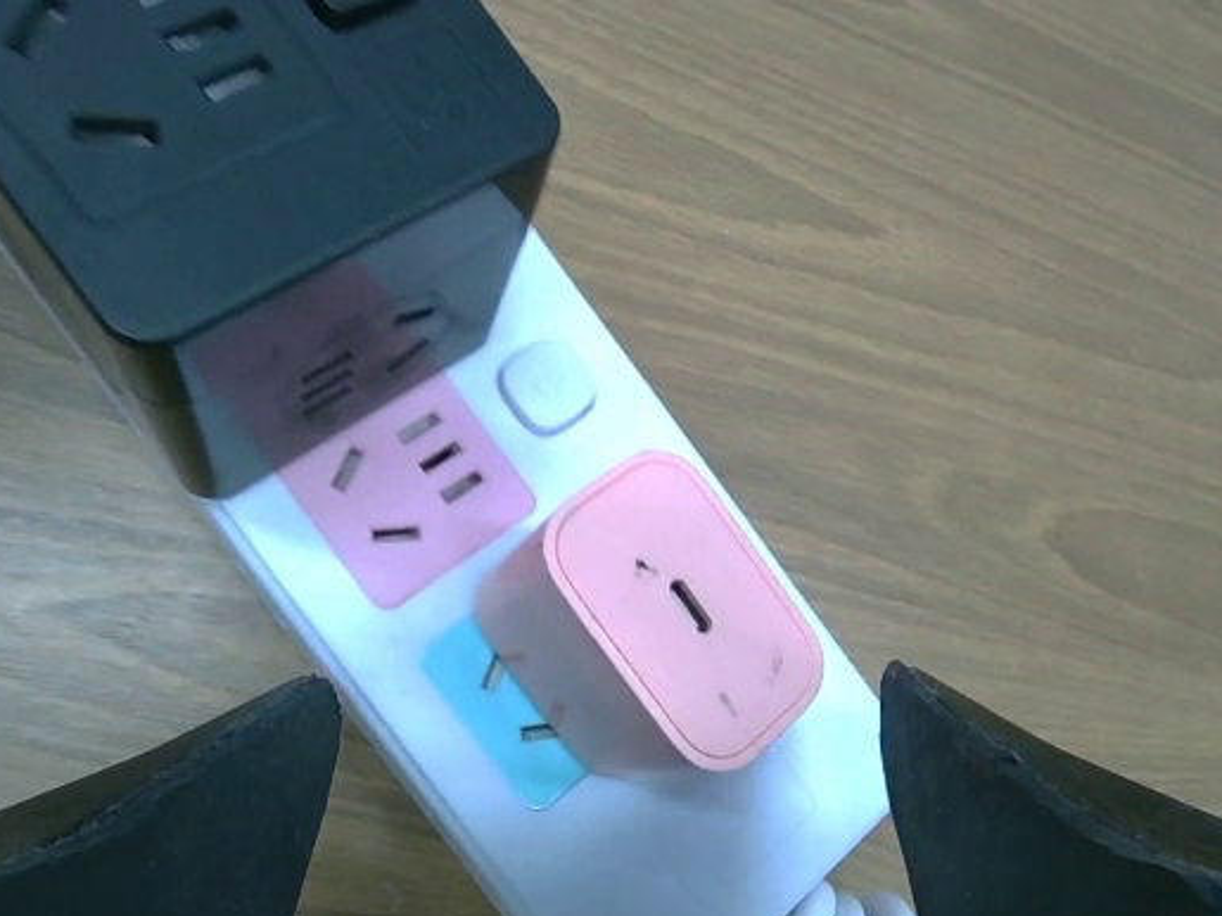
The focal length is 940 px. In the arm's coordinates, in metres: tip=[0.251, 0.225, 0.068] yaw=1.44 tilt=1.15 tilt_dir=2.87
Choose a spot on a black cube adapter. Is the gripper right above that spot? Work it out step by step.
Black cube adapter: at (266, 202)
Where the gripper would land: (605, 697)
Error right in the image ~ -0.051 m
Error up in the image ~ 0.046 m
Image right, in the arm's axes = (cos(yaw), sin(yaw)) = (cos(1.44), sin(1.44)) = (0.130, 0.991)
Image up, in the arm's axes = (-sin(yaw), cos(yaw)) = (-0.991, 0.130)
Move = error right * image right + error up * image up = -0.051 * (0.130, 0.991) + 0.046 * (-0.991, 0.130) = (-0.052, -0.045) m
Goal = tip + move = (0.251, 0.225) + (-0.052, -0.045) = (0.199, 0.180) m
Length of the move = sqrt((-0.052)**2 + (-0.045)**2) = 0.069 m
Lined up (within 0.02 m)? 0.069 >= 0.02, so no
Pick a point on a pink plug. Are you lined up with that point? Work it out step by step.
Pink plug: at (641, 618)
Where the gripper would land: (605, 697)
Error right in the image ~ -0.003 m
Error up in the image ~ 0.008 m
Image right, in the arm's axes = (cos(yaw), sin(yaw)) = (cos(1.44), sin(1.44)) = (0.130, 0.991)
Image up, in the arm's axes = (-sin(yaw), cos(yaw)) = (-0.991, 0.130)
Move = error right * image right + error up * image up = -0.003 * (0.130, 0.991) + 0.008 * (-0.991, 0.130) = (-0.008, -0.002) m
Goal = tip + move = (0.251, 0.225) + (-0.008, -0.002) = (0.243, 0.223) m
Length of the move = sqrt((-0.008)**2 + (-0.002)**2) = 0.008 m
Lined up (within 0.02 m)? 0.008 < 0.02, so yes
